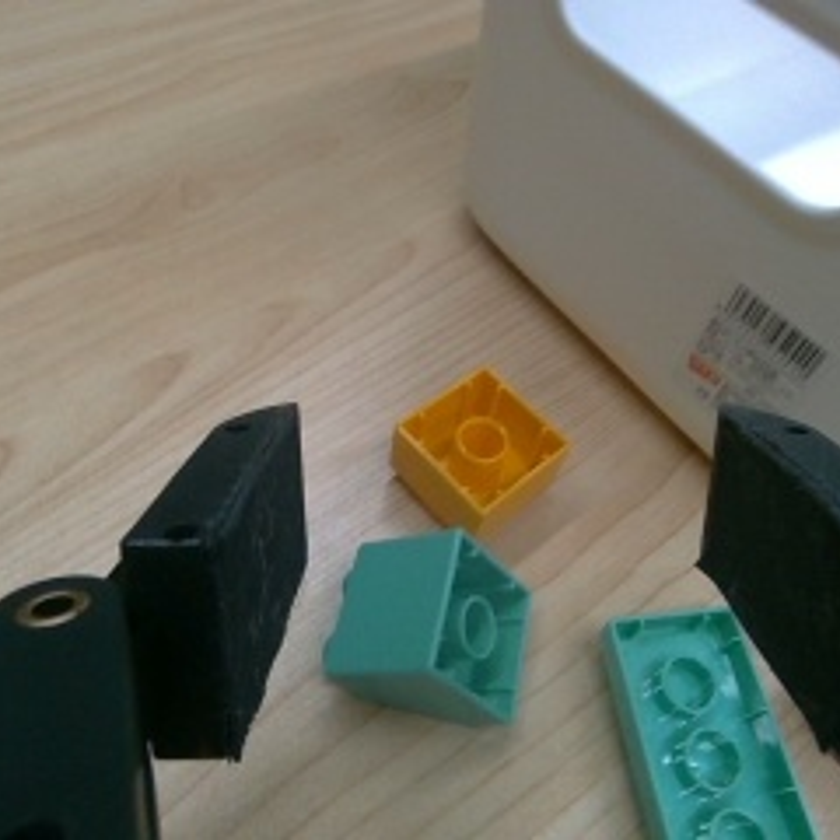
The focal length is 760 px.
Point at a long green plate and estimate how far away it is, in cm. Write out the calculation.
Location: (698, 736)
Edges: (629, 753), (771, 713)
Size in the image = √((771 - 629)² + (753 - 713)²) = 148 px
Actual size ≈ 3.3 cm
Depth = focal length · actual size / size in the image = 760 · 3.3 / 148 = 16.9 cm
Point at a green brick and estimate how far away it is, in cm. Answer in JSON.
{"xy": [432, 631], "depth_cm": 14.8}
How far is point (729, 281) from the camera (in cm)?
16.9
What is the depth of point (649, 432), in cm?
22.1
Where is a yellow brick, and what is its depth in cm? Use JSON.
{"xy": [481, 442], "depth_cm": 19.1}
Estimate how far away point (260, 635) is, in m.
0.085
